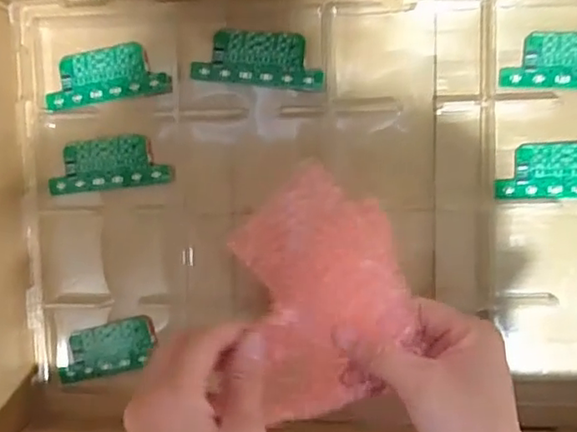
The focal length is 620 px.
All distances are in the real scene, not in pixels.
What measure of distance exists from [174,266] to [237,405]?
0.362m

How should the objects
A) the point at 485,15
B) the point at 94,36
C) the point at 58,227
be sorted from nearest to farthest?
the point at 485,15 < the point at 94,36 < the point at 58,227

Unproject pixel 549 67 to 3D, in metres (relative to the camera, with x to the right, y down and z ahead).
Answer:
(0.252, -0.144, 0.607)

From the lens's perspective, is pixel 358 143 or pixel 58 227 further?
pixel 58 227

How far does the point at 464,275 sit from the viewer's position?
0.640m

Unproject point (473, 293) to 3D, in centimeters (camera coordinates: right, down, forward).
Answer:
(18.9, 8.0, 64.1)

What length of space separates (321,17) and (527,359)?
1.355 feet

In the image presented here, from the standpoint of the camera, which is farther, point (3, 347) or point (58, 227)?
point (58, 227)

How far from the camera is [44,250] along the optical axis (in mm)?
679

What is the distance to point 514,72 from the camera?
61.3 cm

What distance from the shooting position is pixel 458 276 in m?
0.642

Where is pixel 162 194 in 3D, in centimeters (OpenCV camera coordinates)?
(-13.3, -2.2, 65.1)

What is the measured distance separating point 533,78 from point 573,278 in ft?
0.673

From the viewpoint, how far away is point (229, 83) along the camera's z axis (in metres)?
0.634

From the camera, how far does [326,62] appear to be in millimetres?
635

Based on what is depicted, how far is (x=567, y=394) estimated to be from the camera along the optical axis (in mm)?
645

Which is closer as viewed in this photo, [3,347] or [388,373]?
[388,373]

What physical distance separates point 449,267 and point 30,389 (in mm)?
468

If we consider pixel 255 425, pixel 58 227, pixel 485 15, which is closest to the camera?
pixel 255 425

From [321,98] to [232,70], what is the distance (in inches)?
3.74

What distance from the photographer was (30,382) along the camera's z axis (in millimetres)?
670

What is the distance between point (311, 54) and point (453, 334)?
0.390 meters

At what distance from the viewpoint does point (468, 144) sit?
62.3 centimetres
